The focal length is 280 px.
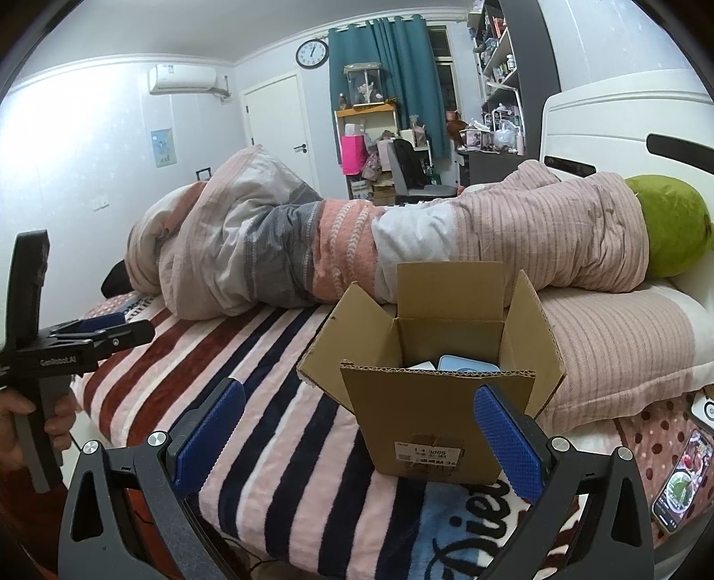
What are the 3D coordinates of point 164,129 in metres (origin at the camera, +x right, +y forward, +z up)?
(-1.934, 1.860, 1.773)

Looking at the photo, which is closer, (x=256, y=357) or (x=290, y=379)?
(x=290, y=379)

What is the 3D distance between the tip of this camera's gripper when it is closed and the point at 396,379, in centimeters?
5.5

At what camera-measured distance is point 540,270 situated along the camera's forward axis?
370 millimetres

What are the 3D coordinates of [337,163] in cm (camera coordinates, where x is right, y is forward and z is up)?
(-21.4, 289.5, 163.3)

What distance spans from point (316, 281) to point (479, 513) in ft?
1.590

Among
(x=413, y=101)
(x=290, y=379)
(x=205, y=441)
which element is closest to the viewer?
(x=205, y=441)

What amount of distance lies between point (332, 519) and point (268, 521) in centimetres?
7.4

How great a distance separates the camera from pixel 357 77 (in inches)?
84.27

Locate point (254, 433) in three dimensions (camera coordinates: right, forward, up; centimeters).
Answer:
(-14.0, 33.4, -18.0)

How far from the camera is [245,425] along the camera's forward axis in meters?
0.347

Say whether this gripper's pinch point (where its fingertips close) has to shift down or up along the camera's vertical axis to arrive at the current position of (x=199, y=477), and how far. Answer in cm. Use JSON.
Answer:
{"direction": "down", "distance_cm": 1.7}

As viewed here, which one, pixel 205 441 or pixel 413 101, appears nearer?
pixel 205 441

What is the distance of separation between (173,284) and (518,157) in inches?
63.51

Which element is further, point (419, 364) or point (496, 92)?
point (496, 92)

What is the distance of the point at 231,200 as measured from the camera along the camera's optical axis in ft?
1.711

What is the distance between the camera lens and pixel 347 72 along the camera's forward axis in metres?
2.105

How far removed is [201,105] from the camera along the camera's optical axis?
2.185m

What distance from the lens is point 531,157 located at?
1117 millimetres

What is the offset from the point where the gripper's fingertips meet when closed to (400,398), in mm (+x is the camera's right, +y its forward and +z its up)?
(31, 56, -30)

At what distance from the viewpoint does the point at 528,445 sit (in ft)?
0.206

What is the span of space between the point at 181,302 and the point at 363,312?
0.462 m

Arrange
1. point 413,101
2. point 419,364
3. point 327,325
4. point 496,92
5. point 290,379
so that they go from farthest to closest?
point 413,101, point 496,92, point 290,379, point 419,364, point 327,325

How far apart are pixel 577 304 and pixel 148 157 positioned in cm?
308.7

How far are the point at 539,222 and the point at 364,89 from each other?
279.9 centimetres

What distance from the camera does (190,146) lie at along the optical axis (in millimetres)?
2219

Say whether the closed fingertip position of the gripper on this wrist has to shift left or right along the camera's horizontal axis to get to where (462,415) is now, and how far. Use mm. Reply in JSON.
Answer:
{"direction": "right", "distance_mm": 75}
